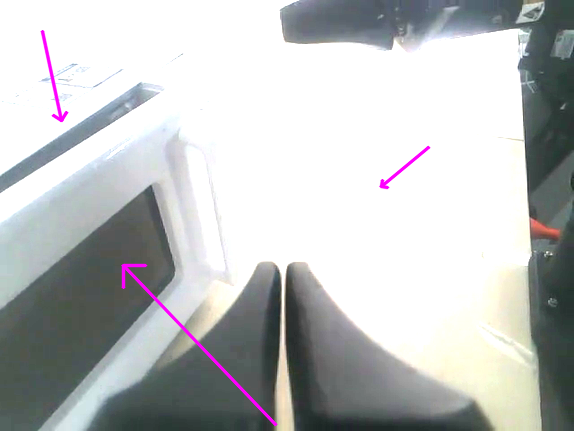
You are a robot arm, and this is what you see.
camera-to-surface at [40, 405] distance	13 in
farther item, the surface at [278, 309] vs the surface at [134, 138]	The surface at [134, 138]
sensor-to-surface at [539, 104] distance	46 in
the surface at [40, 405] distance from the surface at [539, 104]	50 in
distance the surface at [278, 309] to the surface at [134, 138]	11 in
